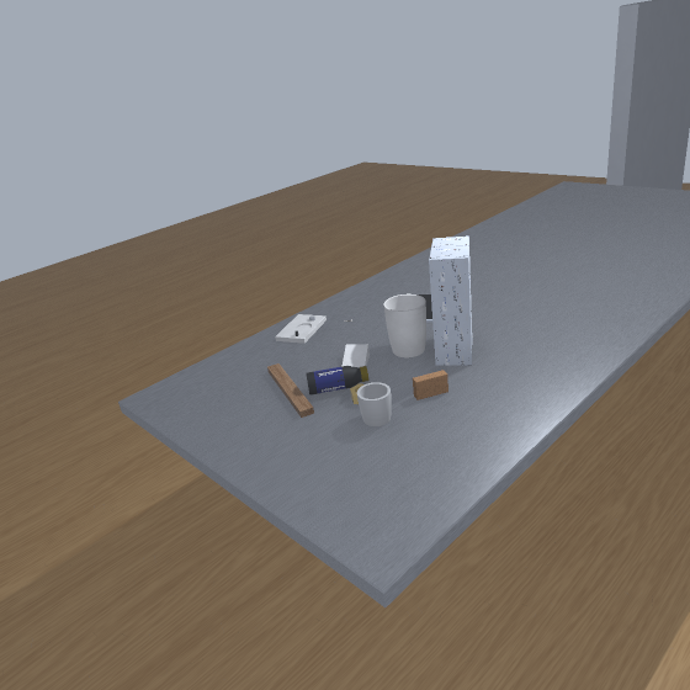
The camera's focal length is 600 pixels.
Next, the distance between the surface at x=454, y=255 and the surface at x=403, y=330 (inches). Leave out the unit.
7.5
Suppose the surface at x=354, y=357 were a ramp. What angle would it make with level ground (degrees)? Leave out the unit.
19
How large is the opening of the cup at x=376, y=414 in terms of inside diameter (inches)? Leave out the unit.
1.9
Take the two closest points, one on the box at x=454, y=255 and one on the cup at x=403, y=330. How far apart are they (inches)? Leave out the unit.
0.7
